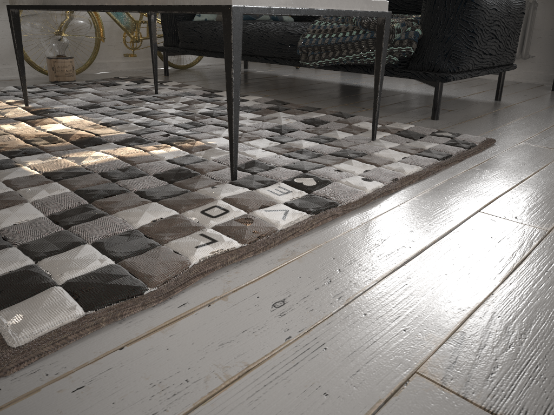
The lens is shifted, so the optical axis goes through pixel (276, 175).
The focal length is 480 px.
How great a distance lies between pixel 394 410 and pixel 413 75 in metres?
1.86

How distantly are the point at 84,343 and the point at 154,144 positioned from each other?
1.03m

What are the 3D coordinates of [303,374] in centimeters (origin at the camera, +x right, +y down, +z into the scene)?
(3, 26, 63)

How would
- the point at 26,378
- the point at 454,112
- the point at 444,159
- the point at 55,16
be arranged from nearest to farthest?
the point at 26,378 < the point at 444,159 < the point at 454,112 < the point at 55,16

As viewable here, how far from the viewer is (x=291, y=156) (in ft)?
5.06

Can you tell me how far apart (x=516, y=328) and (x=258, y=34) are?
7.88ft

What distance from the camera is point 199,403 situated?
0.58 metres

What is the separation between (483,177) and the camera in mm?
1415

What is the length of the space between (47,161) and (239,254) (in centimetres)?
83

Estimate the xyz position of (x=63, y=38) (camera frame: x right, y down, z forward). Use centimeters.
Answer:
(-131, -84, 294)

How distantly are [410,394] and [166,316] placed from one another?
37 cm

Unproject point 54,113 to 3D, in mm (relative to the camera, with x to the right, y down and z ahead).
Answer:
(-960, -264, 2064)

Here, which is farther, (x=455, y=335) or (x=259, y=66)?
(x=259, y=66)

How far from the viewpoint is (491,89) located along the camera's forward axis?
3256mm

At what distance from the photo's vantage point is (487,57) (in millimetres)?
2326

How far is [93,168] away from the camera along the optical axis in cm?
135

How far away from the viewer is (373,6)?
5.14 ft

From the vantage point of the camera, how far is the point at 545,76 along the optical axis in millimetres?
3581

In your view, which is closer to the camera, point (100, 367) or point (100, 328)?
point (100, 367)

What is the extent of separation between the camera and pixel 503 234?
105cm

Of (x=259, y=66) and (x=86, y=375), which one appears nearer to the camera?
(x=86, y=375)

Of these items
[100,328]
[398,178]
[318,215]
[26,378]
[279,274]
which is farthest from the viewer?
[398,178]

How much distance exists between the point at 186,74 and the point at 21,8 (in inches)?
70.8
